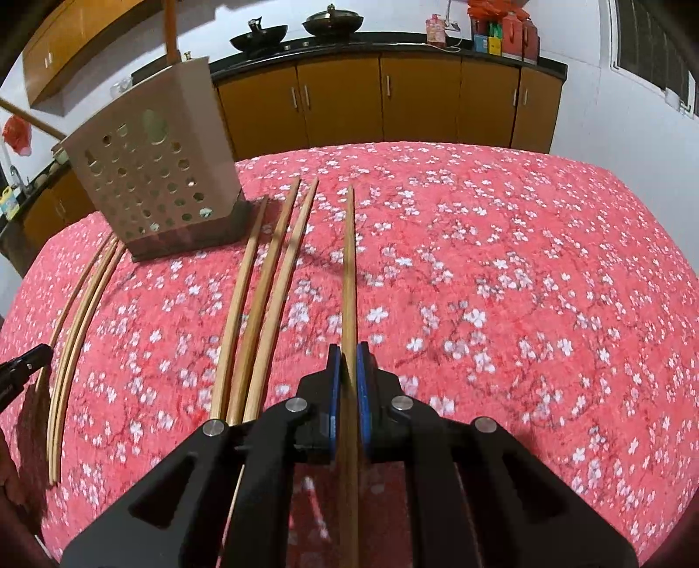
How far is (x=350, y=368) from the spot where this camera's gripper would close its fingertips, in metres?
0.008

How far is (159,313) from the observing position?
15.5cm

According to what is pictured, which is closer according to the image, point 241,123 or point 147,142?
point 147,142

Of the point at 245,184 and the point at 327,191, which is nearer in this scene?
the point at 327,191

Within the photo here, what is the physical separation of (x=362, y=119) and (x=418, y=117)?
280 mm

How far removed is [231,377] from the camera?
125mm

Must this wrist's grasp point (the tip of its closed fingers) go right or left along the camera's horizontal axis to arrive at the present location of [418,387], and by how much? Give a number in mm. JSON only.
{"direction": "right", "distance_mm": 31}

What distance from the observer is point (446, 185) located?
228 millimetres

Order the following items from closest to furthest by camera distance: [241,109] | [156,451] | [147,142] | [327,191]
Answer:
[156,451] → [147,142] → [327,191] → [241,109]

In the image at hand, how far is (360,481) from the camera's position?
3.56 inches

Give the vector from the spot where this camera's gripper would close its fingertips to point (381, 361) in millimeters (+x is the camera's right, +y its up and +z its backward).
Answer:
(14, -1, 4)

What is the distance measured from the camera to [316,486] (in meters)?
0.09

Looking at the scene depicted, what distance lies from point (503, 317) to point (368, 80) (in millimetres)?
1254

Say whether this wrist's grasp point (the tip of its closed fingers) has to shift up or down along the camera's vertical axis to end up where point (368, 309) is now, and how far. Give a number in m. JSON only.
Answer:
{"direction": "up", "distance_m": 0.023}

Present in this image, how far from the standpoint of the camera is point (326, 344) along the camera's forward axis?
0.440 ft

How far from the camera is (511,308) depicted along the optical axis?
0.450 ft

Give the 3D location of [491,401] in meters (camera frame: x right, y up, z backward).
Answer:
(0.067, -0.055, -0.106)

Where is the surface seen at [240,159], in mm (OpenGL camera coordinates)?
(-551, 630, -1182)

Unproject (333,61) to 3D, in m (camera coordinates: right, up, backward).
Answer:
(-0.066, 0.969, -0.881)

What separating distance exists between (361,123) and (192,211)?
1.21 metres

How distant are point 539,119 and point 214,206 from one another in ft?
5.85

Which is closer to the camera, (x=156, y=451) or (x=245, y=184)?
(x=156, y=451)

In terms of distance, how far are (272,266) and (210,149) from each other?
93 millimetres

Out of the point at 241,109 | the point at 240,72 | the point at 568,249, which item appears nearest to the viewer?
the point at 568,249

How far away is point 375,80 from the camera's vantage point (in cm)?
96.6

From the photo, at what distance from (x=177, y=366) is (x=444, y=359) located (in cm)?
14.6

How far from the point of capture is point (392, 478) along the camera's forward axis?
9.0cm
